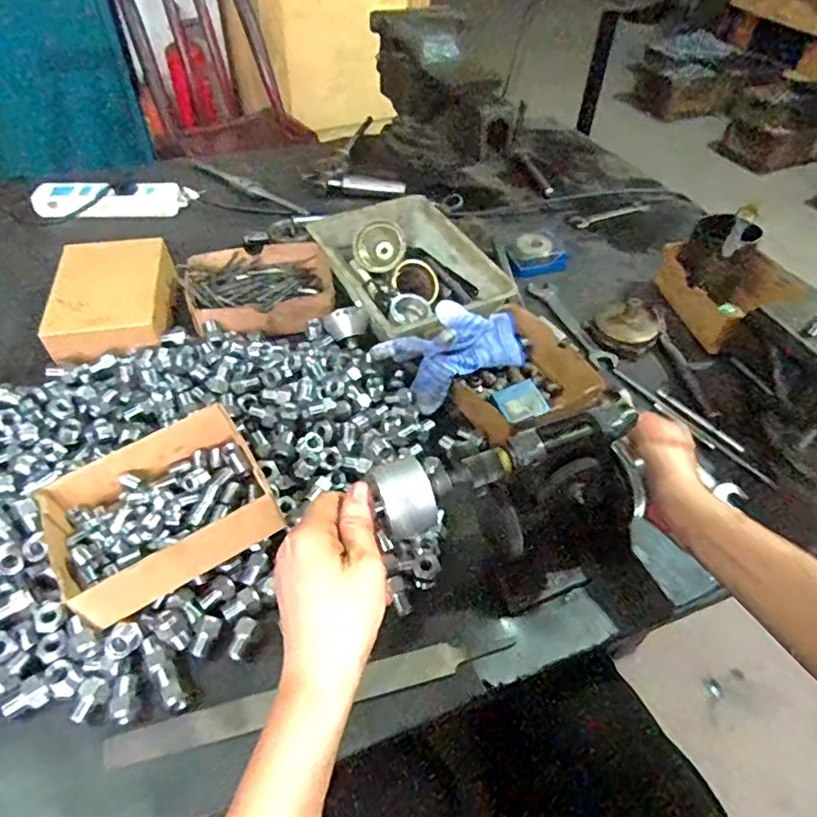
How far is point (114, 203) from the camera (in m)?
0.857
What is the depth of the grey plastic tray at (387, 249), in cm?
73.6
